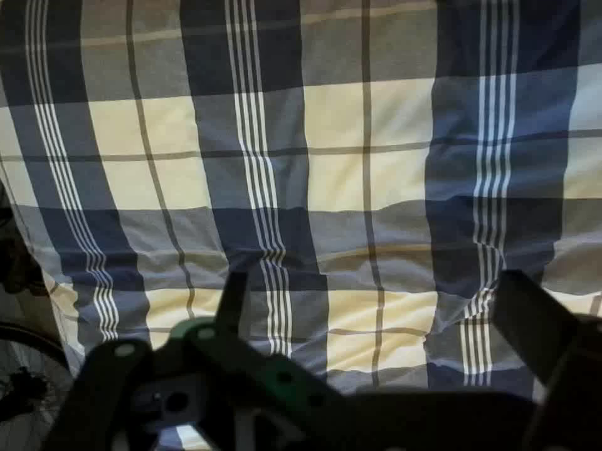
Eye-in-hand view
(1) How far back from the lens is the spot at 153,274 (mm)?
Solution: Somewhere near 736 millimeters.
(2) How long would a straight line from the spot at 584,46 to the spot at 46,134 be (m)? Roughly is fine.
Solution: ~0.70 meters
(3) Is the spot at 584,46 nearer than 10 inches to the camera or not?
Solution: No.
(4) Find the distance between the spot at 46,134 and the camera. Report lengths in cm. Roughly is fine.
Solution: It's 68 centimeters away.
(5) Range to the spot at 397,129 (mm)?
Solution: The camera is 561 millimeters from the spot at 397,129.
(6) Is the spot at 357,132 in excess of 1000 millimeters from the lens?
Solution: No.
